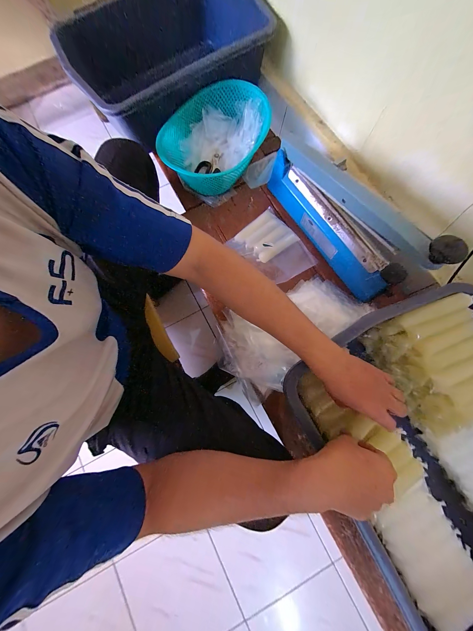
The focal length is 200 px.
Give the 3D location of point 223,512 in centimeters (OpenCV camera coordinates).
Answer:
(-1.5, 23.6, 24.4)

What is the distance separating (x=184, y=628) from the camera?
597 mm

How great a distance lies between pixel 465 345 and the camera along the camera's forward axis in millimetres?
328

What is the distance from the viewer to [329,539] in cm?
63.5

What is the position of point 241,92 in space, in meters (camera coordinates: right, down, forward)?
(0.013, -0.569, 0.519)

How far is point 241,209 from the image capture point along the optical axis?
555 mm

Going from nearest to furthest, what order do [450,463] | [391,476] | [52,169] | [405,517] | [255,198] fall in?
[52,169] → [391,476] → [405,517] → [450,463] → [255,198]

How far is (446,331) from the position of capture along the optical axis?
333 mm

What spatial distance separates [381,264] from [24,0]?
138.6 centimetres

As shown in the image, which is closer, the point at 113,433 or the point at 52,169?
the point at 52,169

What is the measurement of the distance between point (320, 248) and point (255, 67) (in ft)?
1.878

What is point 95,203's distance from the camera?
21.3 cm

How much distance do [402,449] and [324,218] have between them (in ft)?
1.475

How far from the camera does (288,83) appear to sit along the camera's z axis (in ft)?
1.842

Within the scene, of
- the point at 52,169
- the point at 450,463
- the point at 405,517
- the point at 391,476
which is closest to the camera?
the point at 52,169

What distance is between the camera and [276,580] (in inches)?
24.64

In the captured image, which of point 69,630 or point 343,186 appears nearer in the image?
point 343,186

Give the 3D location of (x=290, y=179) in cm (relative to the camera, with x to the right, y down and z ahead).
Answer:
(12.8, -32.2, 48.1)

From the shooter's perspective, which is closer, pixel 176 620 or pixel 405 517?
pixel 405 517

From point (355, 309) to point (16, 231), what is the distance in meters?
0.527

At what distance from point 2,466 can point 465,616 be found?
0.642 metres

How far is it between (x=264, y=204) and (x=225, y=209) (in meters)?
0.109

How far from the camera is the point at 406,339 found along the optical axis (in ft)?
1.151
